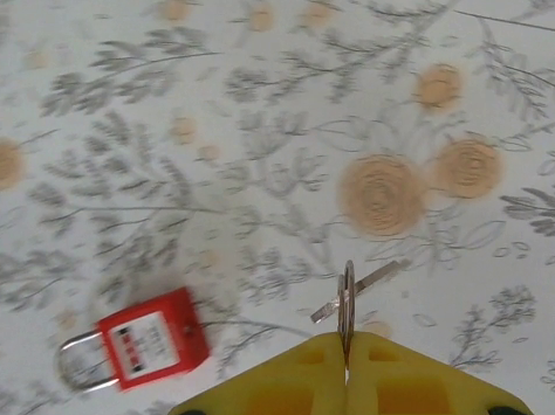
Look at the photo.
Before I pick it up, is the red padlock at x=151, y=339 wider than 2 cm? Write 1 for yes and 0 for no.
1
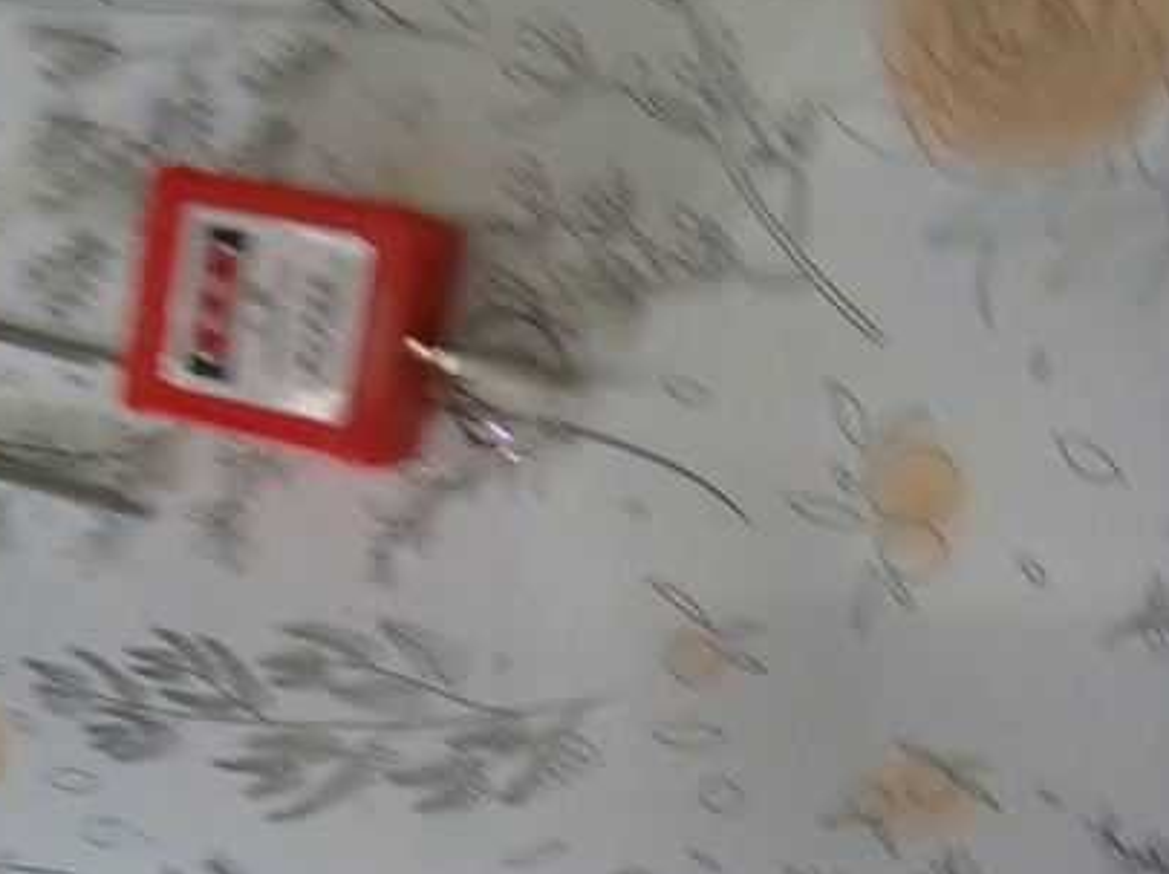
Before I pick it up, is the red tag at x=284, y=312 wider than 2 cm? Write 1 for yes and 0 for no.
1
